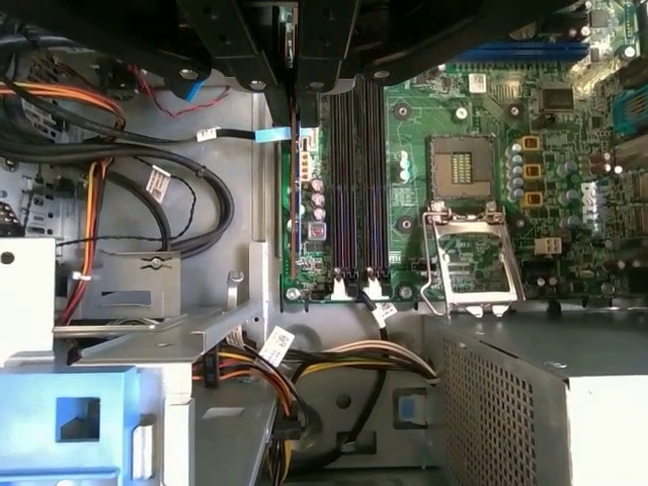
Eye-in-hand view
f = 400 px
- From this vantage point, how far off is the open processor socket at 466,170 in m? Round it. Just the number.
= 0.26
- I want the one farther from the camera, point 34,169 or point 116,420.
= point 34,169
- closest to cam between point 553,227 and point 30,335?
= point 30,335
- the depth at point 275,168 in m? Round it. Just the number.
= 0.27
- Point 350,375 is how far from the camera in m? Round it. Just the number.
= 0.26
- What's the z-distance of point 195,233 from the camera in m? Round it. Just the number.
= 0.27
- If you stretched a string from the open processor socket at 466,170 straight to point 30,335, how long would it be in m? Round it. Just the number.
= 0.24
